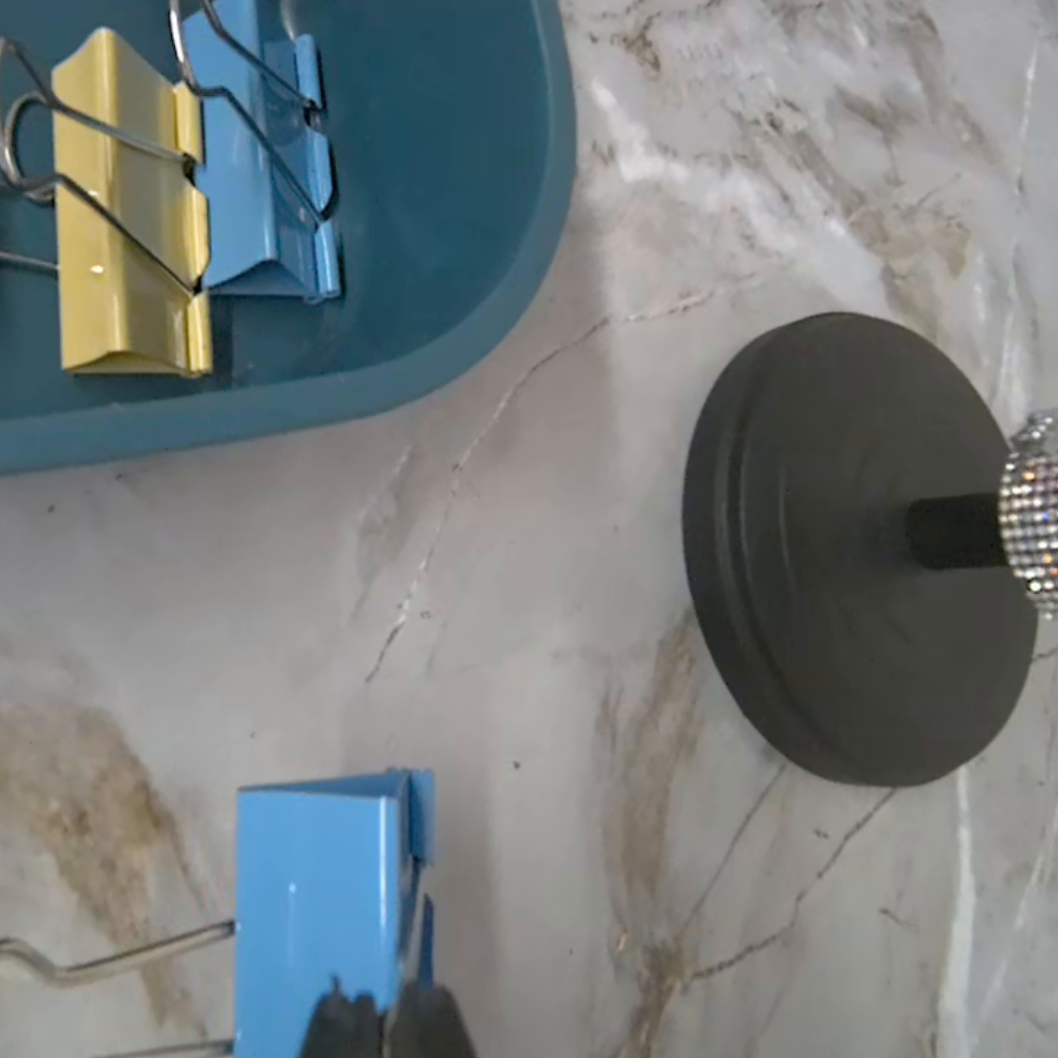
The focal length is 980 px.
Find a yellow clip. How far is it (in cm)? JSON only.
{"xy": [133, 315], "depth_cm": 16.8}
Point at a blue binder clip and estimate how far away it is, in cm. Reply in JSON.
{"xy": [250, 72], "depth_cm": 18.2}
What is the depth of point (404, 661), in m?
0.198
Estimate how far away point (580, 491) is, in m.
0.224
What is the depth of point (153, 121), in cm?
17.6
